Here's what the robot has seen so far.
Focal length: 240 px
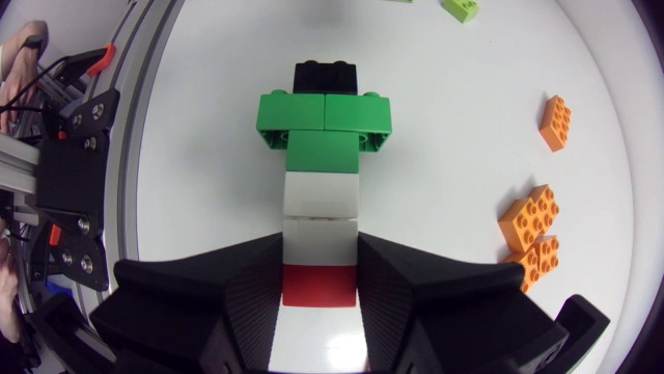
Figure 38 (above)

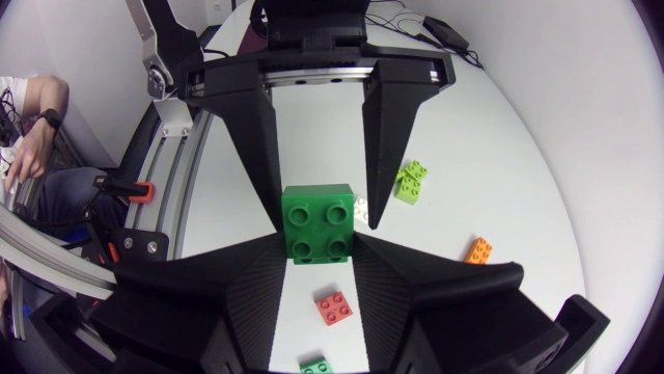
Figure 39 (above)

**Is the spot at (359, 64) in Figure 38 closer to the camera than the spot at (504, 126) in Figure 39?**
yes

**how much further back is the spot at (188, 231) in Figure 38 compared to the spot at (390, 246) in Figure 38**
71mm

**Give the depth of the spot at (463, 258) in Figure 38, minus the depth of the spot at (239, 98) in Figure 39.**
43mm

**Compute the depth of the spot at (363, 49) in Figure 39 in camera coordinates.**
107mm

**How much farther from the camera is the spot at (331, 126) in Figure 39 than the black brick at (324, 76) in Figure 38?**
289mm

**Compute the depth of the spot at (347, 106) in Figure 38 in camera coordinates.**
113mm

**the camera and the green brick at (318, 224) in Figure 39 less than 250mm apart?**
yes

